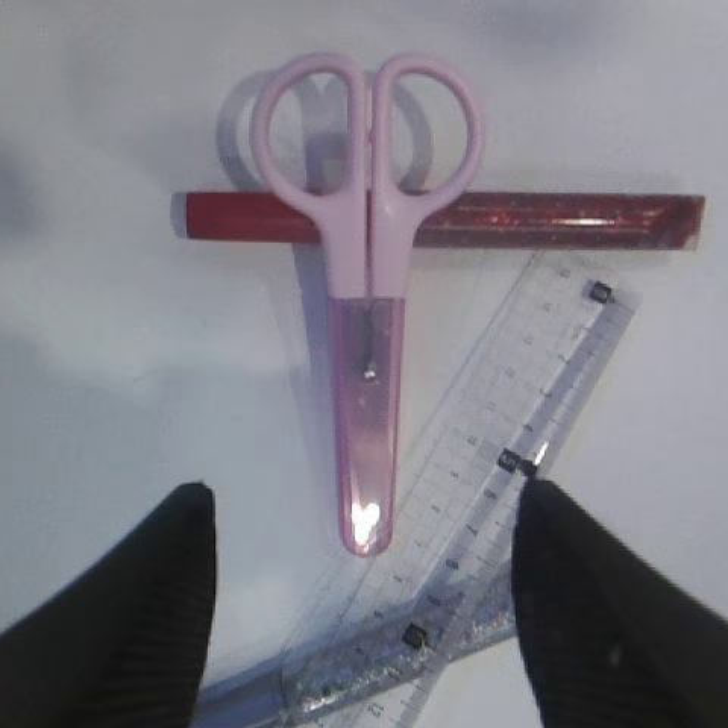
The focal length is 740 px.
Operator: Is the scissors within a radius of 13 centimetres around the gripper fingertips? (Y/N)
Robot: Y
